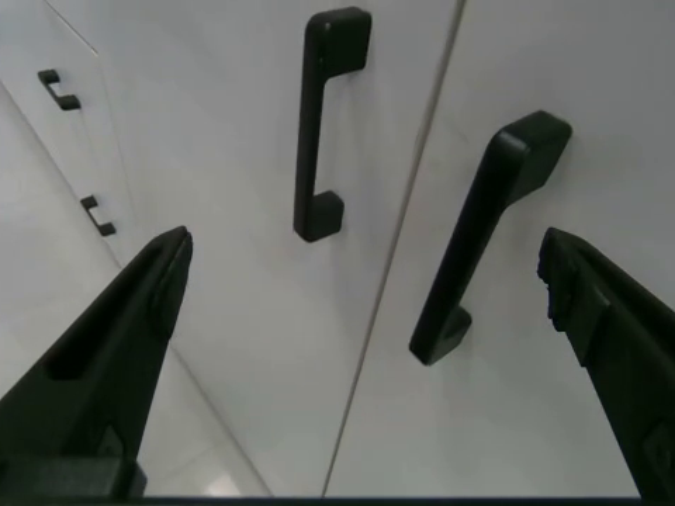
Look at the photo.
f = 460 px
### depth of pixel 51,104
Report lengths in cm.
about 76.7 cm

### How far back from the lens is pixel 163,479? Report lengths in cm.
about 66.8 cm

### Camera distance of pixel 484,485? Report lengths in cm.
about 21.2 cm

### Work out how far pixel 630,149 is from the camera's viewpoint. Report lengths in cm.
about 10.9 cm

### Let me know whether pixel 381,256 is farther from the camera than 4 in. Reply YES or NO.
YES

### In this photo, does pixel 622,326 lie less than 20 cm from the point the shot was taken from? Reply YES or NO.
YES

